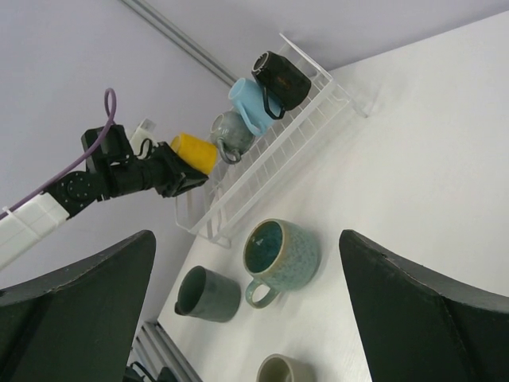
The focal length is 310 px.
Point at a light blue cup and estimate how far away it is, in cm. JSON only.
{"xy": [250, 104], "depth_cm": 67.5}
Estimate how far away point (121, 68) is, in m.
0.771
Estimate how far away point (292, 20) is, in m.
0.634
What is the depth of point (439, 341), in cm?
7.2
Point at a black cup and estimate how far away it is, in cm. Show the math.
Position in the image: (280, 78)
Edges: (255, 63), (297, 105)
Size in the image = sqrt((297 - 255)^2 + (105 - 63)^2) = 59 px
Physical size: about 12.1 cm
Distance from the camera = focal length * physical size / size in the image = 310 * 12.1 / 59 = 63.6 cm
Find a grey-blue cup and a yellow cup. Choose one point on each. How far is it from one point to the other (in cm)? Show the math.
Grey-blue cup: pixel (231, 134), depth: about 70.5 cm
Yellow cup: pixel (192, 153), depth: about 63.8 cm
Difference across the image: about 9.2 cm
Depth difference = 70.5 - 63.8 = 6.7 cm
Straight-line distance = sqrt(difference across the image^2 + depth difference^2) = sqrt(9.2^2 + 6.7^2) = 11.4 cm
